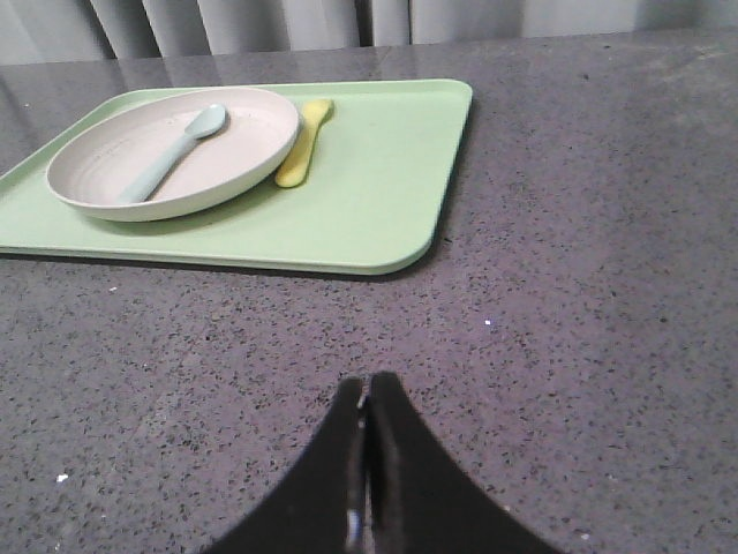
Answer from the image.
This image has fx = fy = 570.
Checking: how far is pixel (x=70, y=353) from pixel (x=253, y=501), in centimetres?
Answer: 15.2 cm.
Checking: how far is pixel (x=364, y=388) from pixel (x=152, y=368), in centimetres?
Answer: 12.2 cm.
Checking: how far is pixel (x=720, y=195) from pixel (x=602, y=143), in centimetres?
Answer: 9.2 cm.
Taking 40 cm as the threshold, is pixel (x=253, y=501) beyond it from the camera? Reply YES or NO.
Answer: NO.
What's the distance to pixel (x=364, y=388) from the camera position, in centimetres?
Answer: 24.9 cm.
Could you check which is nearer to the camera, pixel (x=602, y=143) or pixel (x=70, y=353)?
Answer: Pixel (x=70, y=353).
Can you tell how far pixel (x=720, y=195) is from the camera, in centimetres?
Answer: 34.9 cm.
